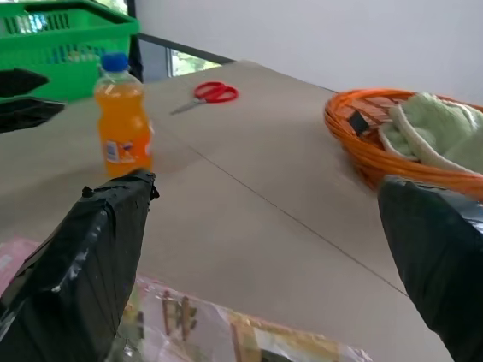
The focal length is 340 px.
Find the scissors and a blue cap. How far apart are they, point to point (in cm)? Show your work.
Scissors: pixel (212, 91), depth ≈ 63.9 cm
Blue cap: pixel (114, 62), depth ≈ 34.6 cm
Gap in the image plane ≈ 9.2 cm
Depth gap = 63.9 − 34.6 = 29.3 cm
Total distance = √(gap in the image plane² + depth gap²) = √(9.2² + 29.3²) = 30.7 cm
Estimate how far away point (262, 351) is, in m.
0.201
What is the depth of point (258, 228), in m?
0.348
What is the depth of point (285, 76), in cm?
74.7
